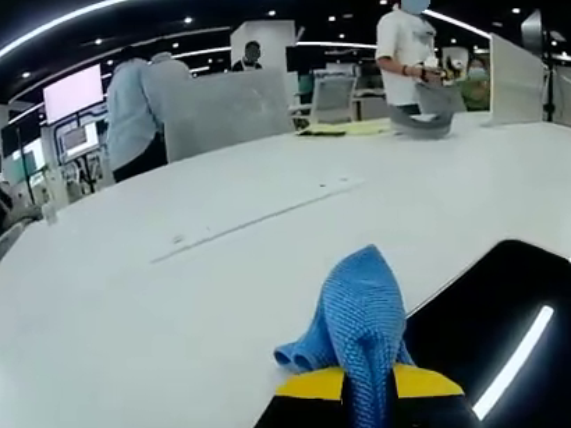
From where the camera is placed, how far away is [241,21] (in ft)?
16.576

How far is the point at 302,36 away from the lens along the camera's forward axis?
553.9 cm

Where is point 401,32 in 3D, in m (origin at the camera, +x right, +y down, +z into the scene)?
(0.566, -1.023, 1.312)

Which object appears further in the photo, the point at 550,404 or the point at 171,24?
the point at 171,24

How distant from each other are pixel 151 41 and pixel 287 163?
19.520ft

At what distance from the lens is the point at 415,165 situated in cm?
44.1

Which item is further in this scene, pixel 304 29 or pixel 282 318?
pixel 304 29

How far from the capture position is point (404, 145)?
591 mm

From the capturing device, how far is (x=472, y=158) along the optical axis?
1.489 feet

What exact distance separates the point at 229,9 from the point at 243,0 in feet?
1.176

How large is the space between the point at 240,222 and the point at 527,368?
297 millimetres

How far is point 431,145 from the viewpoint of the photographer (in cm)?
57.3

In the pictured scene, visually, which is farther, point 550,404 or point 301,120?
point 301,120

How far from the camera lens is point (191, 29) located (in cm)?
482.0

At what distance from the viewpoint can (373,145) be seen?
614mm

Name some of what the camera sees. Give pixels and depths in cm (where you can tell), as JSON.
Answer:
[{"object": "blue cleaning cloth", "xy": [361, 315], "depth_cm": 11.0}, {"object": "white table", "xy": [146, 301], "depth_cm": 21.8}, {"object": "dark mirror", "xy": [552, 357]}]

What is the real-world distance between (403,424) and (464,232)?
22.0 cm

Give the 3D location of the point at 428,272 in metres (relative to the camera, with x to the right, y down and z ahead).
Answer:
(0.101, 0.042, 0.189)
